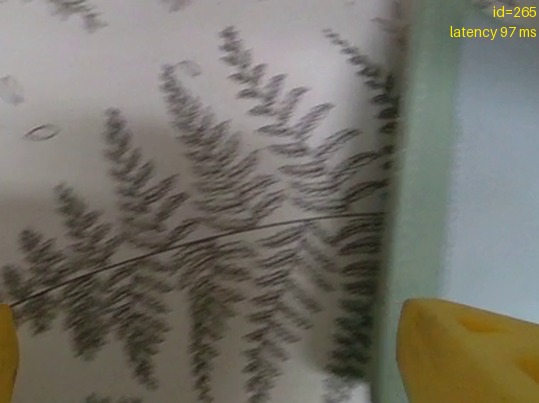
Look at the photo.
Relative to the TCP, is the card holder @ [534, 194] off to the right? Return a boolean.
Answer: true
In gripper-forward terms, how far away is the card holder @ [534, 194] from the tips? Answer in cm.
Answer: 4.7
